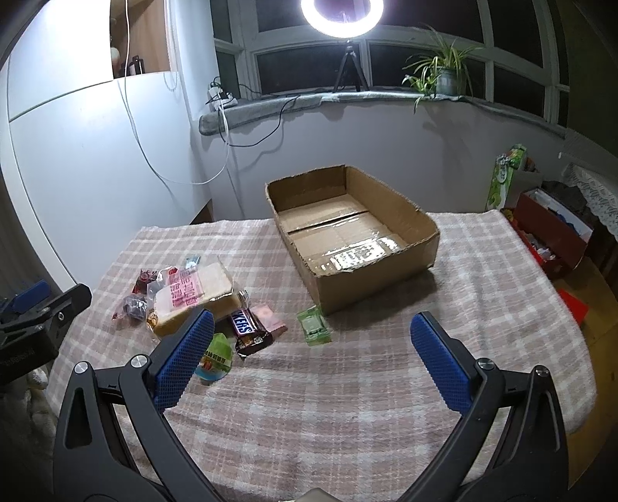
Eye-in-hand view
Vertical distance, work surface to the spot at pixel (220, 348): 18 mm.
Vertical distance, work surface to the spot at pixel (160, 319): 50 mm.
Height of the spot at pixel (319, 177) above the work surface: 50 mm.
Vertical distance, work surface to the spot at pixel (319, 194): 18 mm.
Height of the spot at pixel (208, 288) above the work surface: 47 mm.
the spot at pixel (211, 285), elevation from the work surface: 46 mm.
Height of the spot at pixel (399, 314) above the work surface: 0 mm.
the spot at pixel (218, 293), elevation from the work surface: 47 mm.
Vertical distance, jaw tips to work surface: 111 mm.
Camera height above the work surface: 218 mm.
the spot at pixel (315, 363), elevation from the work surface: 0 mm.
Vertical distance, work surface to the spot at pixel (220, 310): 31 mm.
